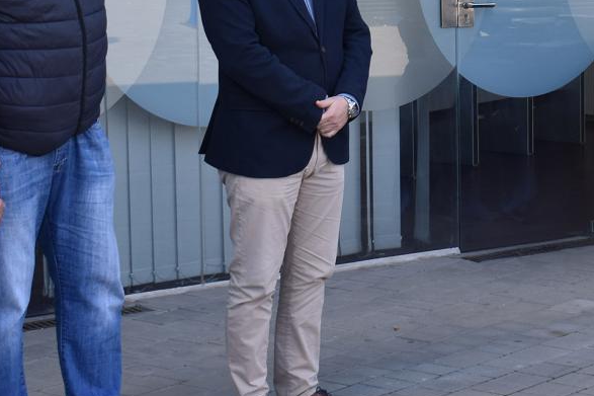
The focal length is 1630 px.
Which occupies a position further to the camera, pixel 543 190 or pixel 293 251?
pixel 543 190

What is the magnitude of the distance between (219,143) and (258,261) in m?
0.42

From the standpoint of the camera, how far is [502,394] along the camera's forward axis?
605 centimetres

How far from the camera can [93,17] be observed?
4998 millimetres

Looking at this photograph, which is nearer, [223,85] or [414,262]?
[223,85]

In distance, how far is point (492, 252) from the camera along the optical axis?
8.65 m

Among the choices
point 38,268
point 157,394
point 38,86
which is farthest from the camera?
point 38,268

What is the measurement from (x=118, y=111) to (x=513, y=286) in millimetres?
2073

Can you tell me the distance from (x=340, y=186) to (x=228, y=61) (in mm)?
628

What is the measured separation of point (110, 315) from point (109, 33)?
8.62ft

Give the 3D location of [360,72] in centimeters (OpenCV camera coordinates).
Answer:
(22, -43, 563)

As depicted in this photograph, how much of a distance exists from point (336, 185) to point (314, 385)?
71 centimetres

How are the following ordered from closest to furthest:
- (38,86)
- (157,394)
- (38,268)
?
(38,86) → (157,394) → (38,268)

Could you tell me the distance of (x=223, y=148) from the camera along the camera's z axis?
5448 mm

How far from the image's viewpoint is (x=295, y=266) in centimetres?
564

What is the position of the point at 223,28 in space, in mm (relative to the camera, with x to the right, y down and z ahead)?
(-241, -553, 5349)

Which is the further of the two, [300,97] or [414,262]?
[414,262]

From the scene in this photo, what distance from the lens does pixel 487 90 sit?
8.64 m

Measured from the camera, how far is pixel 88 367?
5210mm

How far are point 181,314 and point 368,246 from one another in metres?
1.37

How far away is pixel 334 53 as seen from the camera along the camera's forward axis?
18.2ft

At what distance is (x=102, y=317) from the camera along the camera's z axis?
17.1 ft

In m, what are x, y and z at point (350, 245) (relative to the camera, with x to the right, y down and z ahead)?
(0.28, 0.25, 8.44)
